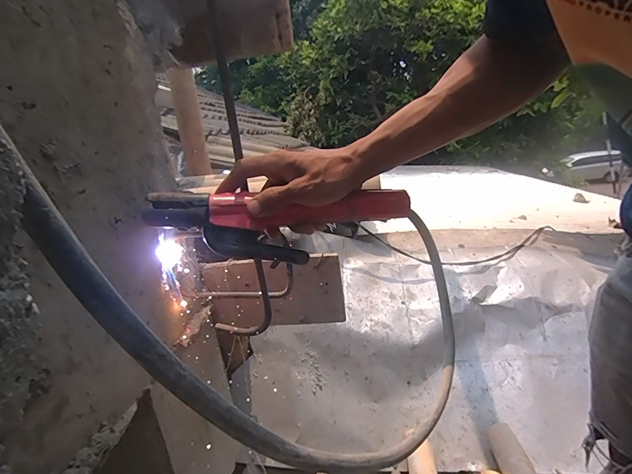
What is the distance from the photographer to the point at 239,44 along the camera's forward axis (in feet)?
1.27

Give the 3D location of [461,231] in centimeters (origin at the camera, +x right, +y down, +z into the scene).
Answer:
(77.5, -2.7, 180.6)

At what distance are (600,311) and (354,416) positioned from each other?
1.01m

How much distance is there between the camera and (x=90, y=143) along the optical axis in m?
0.28

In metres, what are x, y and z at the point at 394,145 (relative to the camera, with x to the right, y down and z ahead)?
(0.082, -0.095, 0.353)

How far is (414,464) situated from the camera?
1.05 metres

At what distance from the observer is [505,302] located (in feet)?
4.54

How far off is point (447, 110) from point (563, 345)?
1347mm

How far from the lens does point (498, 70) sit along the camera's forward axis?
0.33 m

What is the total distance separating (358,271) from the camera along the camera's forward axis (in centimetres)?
149.3

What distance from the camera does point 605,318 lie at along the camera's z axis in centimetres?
42.3

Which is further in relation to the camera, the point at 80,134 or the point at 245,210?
the point at 245,210

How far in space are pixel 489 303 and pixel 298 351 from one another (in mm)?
793

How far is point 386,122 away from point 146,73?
0.842ft

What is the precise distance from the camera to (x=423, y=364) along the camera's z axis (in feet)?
4.31

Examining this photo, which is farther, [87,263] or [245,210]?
[245,210]

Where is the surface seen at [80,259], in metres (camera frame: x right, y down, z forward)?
(-0.078, 0.007, 0.113)

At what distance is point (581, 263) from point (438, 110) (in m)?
1.58

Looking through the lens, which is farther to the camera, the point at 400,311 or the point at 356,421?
the point at 400,311

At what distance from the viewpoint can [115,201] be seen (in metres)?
0.30

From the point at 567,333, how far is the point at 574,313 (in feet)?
0.29

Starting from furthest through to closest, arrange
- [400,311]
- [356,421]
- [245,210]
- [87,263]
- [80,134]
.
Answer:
[400,311]
[356,421]
[245,210]
[80,134]
[87,263]

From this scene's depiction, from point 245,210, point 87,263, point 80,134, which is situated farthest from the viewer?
point 245,210
